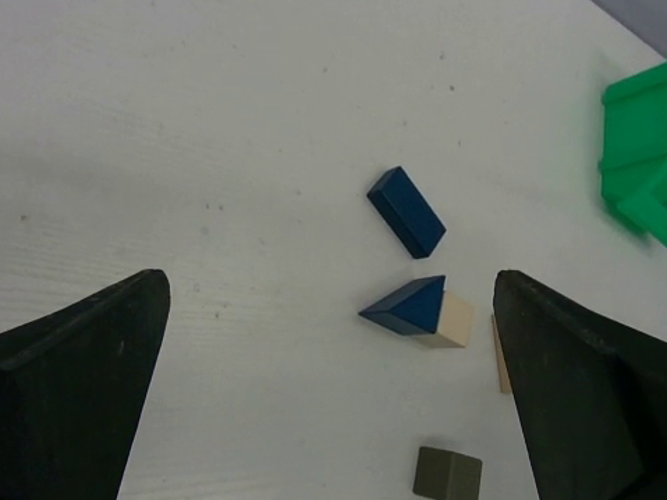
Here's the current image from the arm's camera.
Query: For the shortest reach from an image edge to the tan block at column 456, row 312, should the arm enter from the right or left edge?
[A] left
[B] right
Result: B
Query: Would the test x > width / 2 evaluate to true for the tan block at column 456, row 312?
[A] no
[B] yes
Result: B
Query: If you cropped rows off the bottom of the photo one at a time, which of the blue block at column 394, row 197 or the tan block at column 456, row 312 would disappear first?
[A] the tan block
[B] the blue block
Result: A
